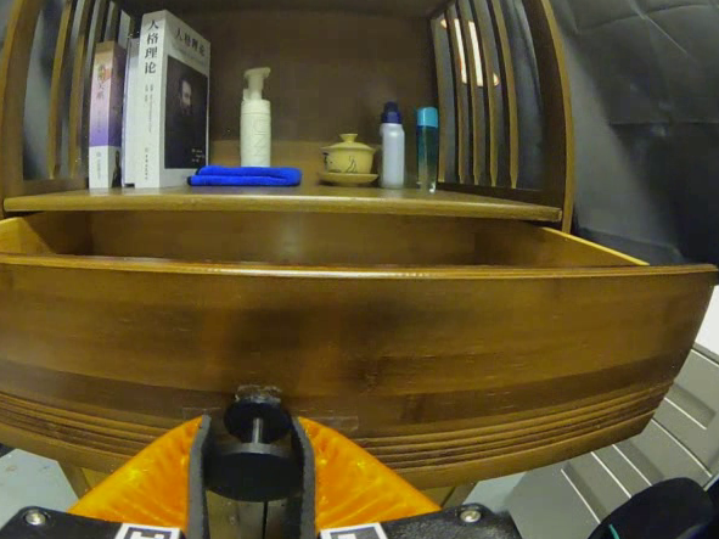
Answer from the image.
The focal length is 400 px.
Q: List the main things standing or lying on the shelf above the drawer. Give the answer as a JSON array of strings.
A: ["books", "white pump bottle", "folded blue cloth", "lidded teacup on a saucer", "bottle with a dark blue cap", "bottle with a light blue cap"]
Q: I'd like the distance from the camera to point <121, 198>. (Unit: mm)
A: Roughly 282mm
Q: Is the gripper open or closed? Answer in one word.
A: Open
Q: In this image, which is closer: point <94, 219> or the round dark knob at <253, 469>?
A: The round dark knob at <253, 469>
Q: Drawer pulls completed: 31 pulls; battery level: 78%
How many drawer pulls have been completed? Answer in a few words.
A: 31 pulls
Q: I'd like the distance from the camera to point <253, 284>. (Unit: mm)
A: Roughly 141mm
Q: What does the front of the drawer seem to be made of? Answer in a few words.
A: Brown varnished wood
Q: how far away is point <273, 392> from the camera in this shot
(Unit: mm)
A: Roughly 154mm
